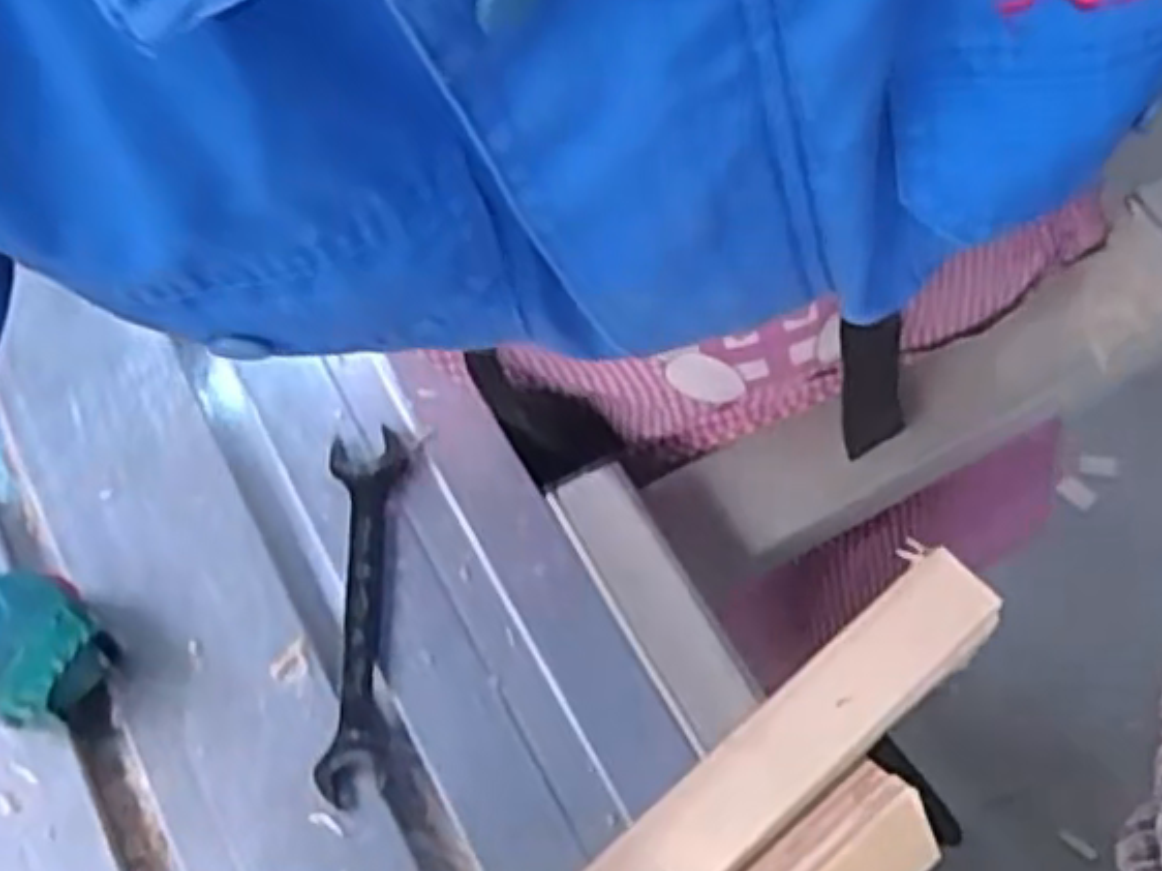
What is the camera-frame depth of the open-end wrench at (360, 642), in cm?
57.1
